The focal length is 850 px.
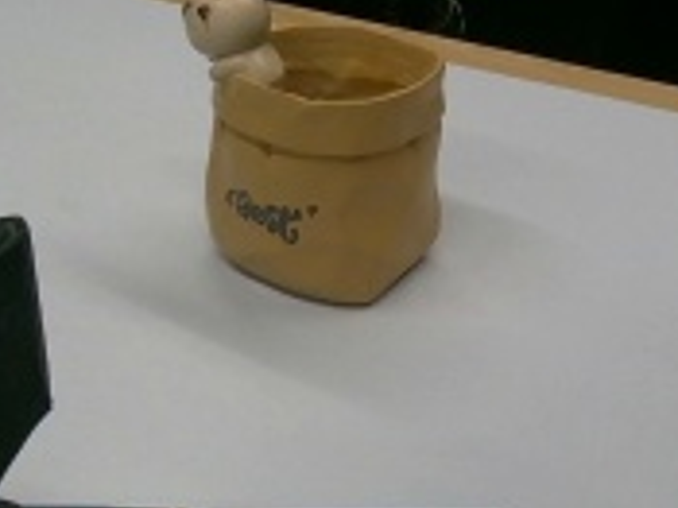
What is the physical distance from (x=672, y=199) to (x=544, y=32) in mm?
1636

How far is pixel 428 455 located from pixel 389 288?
7.7 cm

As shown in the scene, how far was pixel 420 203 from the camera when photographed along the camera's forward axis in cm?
28.8

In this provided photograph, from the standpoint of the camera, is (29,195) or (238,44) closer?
(238,44)

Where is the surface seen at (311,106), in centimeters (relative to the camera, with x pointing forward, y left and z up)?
(25.1, 0.8, 4.4)

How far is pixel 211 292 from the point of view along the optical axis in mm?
299

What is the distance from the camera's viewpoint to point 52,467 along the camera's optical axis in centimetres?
23.1

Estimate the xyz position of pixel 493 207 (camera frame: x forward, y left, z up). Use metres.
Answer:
(0.351, -0.065, 0.020)

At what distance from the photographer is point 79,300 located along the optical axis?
0.297 meters

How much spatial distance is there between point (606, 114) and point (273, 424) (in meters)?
0.281

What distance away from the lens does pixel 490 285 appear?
30.2 centimetres

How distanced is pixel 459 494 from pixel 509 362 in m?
0.058

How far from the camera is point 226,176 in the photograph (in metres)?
0.286

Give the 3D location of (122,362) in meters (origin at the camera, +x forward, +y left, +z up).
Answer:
(0.268, 0.067, -0.033)

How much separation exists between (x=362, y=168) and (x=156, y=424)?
0.320 ft

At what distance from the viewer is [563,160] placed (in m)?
0.390

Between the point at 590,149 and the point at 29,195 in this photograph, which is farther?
the point at 590,149

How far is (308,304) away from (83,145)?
0.169 m

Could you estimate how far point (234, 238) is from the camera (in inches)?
11.61

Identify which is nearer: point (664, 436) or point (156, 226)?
point (664, 436)

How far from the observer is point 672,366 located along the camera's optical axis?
26.2 centimetres

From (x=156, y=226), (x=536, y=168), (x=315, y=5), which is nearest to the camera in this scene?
(x=156, y=226)

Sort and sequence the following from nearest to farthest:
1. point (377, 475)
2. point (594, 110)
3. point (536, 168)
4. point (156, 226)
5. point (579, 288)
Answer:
point (377, 475)
point (579, 288)
point (156, 226)
point (536, 168)
point (594, 110)
